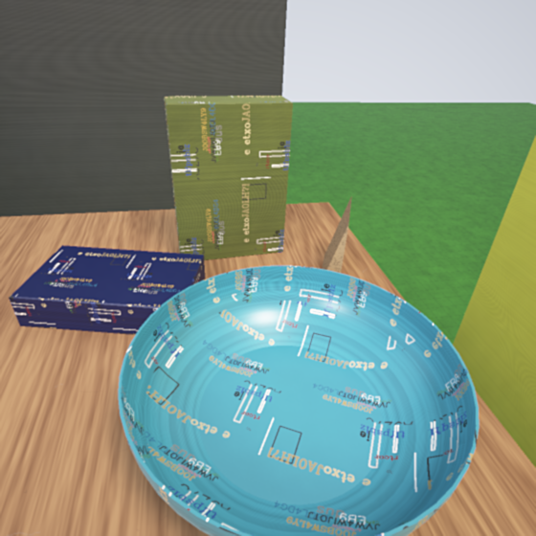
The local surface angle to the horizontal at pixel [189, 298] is 84°.
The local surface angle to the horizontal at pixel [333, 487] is 0°.
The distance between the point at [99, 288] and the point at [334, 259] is 18.1 centimetres.
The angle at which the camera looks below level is 33°.
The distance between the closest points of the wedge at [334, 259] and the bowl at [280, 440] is 4.1 centimetres.
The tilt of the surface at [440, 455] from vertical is 41°.
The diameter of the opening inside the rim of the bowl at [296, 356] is 17.7 centimetres.
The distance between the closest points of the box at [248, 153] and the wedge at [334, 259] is 4.0 centimetres.
